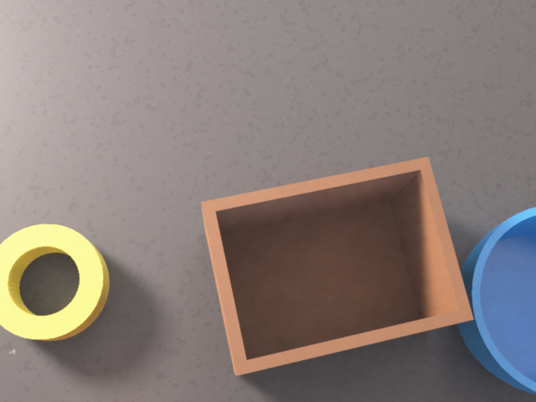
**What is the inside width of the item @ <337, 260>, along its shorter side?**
approx. 6 cm

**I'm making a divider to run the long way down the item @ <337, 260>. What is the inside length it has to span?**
approx. 9 cm

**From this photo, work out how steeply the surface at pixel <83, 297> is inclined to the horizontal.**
approx. 0°

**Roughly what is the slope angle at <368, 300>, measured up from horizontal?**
approx. 0°

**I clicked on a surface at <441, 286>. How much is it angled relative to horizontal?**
approx. 90°

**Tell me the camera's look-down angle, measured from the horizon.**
approx. 76°

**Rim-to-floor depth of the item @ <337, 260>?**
approx. 6 cm

